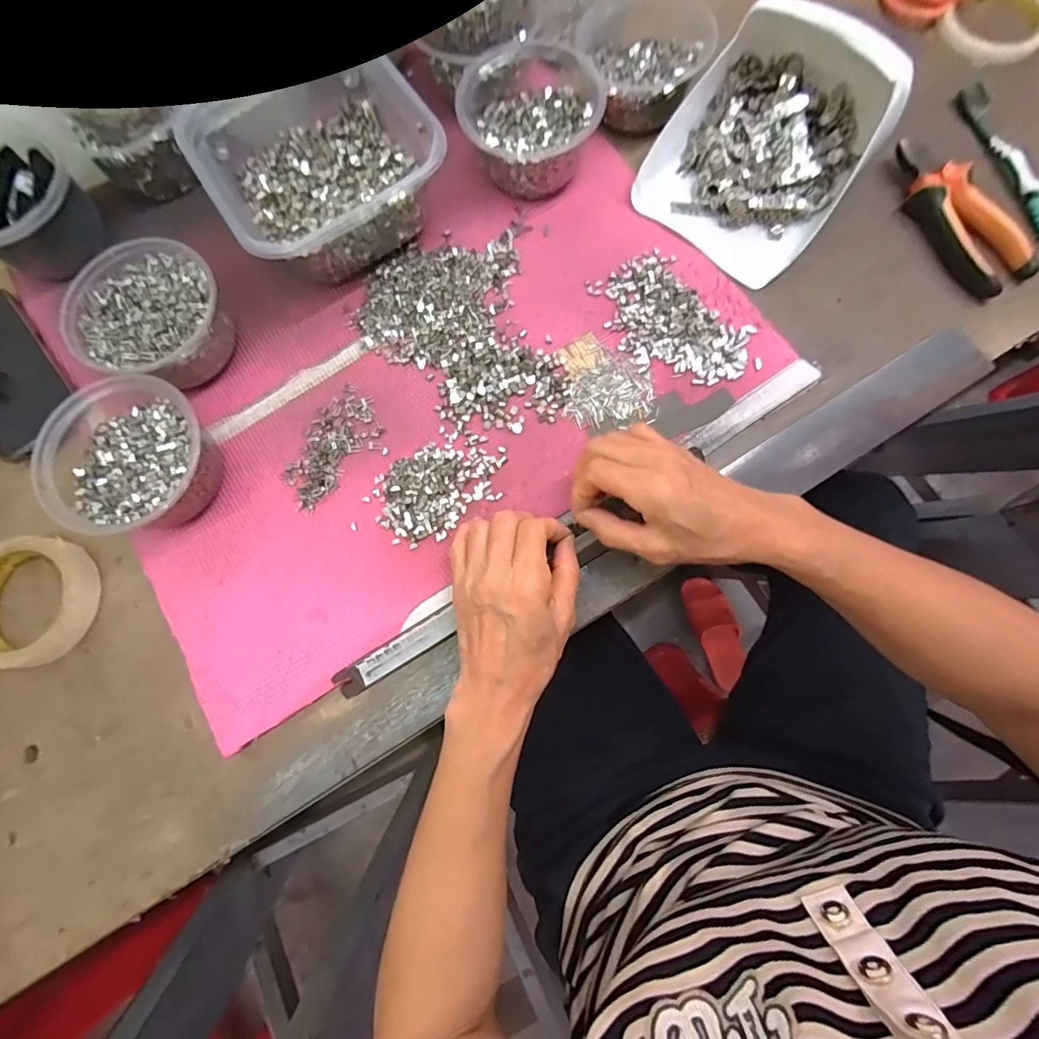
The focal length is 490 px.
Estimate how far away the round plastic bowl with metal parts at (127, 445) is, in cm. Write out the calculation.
Opposite edges: (29, 458), (222, 458)
Actual size ≈ 14.5 cm
Size in pixels = 222 − 29 = 193 px
Depth = focal length × actual size ÷ size in pixels = 490 × 14.5 ÷ 193 = 36.8 cm
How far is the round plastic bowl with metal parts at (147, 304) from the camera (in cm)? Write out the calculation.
Opposite edges: (58, 322), (233, 322)
Actual size ≈ 14.2 cm
Size in pixels = 233 − 58 = 175 px
Depth = focal length × actual size ÷ size in pixels = 490 × 14.2 ÷ 175 = 39.8 cm
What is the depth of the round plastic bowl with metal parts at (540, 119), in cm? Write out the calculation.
Opposite edges: (533, 39), (533, 199)
Actual size ≈ 13.7 cm
Size in pixels = 199 − 39 = 160 px
Depth = focal length × actual size ÷ size in pixels = 490 × 13.7 ÷ 160 = 42.0 cm
